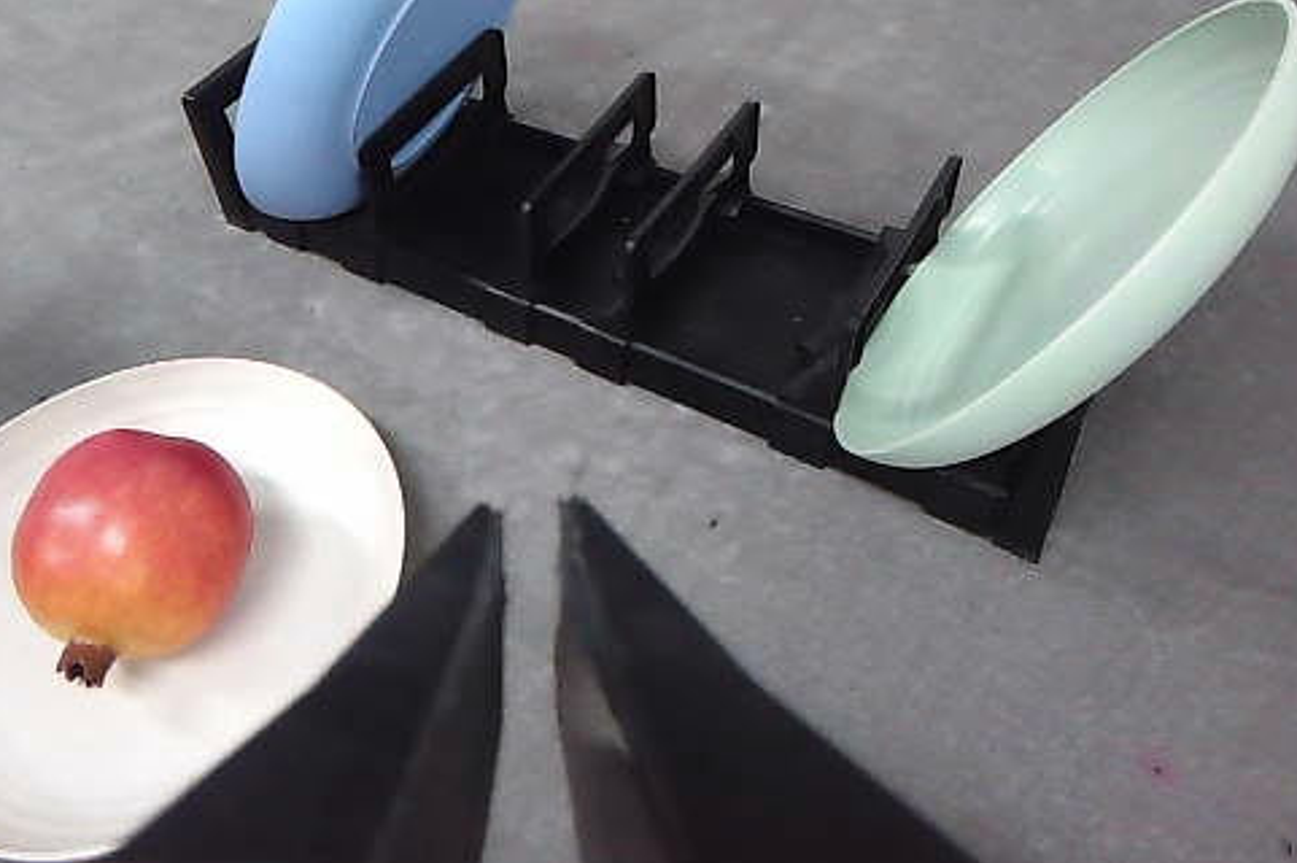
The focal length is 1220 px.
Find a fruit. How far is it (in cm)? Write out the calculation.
Location: (136, 524)
Opposite edges: (82, 440), (184, 645)
Apparent span = sqrt((184 - 82)^2 + (645 - 440)^2) = 229 px
True span ≈ 7.8 cm
Distance from the camera = focal length * true span / apparent span = 1220 * 7.8 / 229 = 41.6 cm
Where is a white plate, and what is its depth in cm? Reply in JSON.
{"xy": [14, 761], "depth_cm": 41.4}
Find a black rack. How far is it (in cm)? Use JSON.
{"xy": [680, 284], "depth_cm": 53.9}
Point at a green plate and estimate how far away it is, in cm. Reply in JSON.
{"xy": [1131, 203], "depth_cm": 44.4}
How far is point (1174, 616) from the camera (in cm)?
41.3
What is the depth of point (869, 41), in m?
0.666
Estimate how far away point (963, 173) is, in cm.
58.2
